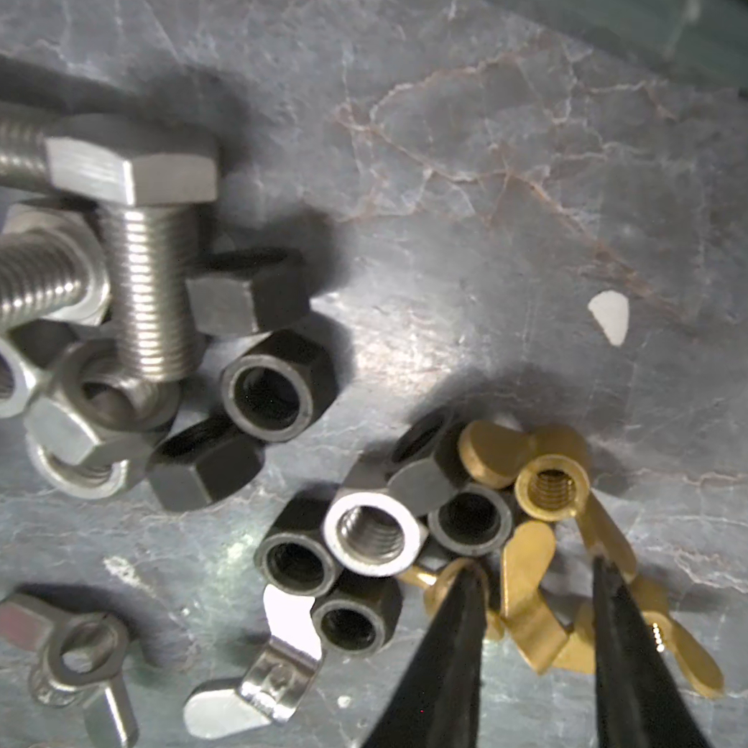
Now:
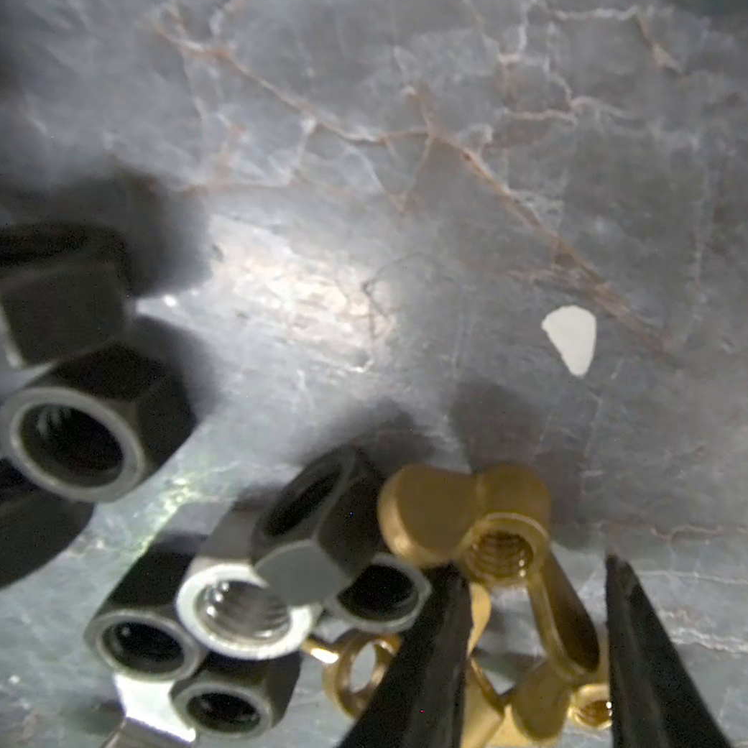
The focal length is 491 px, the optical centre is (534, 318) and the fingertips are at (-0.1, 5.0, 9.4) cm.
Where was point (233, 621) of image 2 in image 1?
[361, 545]
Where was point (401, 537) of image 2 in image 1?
[477, 463]
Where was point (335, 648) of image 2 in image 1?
[435, 573]
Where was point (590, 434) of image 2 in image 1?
[629, 393]
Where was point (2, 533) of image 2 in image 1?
[219, 462]
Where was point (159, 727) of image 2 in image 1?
[297, 646]
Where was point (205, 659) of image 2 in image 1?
[338, 577]
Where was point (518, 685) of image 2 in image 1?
[579, 616]
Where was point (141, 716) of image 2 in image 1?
[284, 636]
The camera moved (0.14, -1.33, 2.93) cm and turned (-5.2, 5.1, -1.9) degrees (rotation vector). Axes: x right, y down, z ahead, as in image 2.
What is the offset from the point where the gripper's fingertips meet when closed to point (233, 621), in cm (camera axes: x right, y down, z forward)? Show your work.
In image 1: (361, 545)
Lens distortion: small
Corrected for the turn = (361, 545) rotated by (5.2, -5.1, 1.9) degrees = (311, 494)
Shift in y = 494 - 621 = -127 px
Pixels from centre = 494 - 318 = 176 px
Depth = (focal length * move down - pixels from centre * move ahead) / shift = (491 * (-1.33) - 176 * 2.93) / (-127) = (-653.03 - 515.68) / (-127) = -1168.71 / (-127) = 9.2 cm
Right of the camera ≈ -5.7 cm
Down from the camera ≈ 5.4 cm
Offset = (right, down, depth) - fingertips = (-5.7, 5.4, 9.2) - (-0.1, 5.0, 9.4) = (-5.6, 0.4, -0.2) cm
Would the fingertips close on that exact spot? no
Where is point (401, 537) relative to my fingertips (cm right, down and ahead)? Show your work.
In image 1: (477, 463)
Lens distortion: small
Corrected for the turn = (477, 463) rotated by (5.2, -5.1, 1.9) degrees = (430, 415)
Shift in y = 415 - 537 = -122 px
Pixels from centre = 415 - 318 = 97 px
Depth = (focal length * move down - pixels from centre * move ahead) / shift = (491 * (-1.33) - 97 * 2.93) / (-122) = (-653.03 - 284.21) / (-122) = -937.24 / (-122) = 7.7 cm
Right of the camera ≈ -2.1 cm
Down from the camera ≈ 3.2 cm
Offset = (right, down, depth) - fingertips = (-2.1, 3.2, 7.7) - (-0.1, 5.0, 9.4) = (-2.0, -1.8, -1.7) cm
Would the fingertips close on that exact spot? no
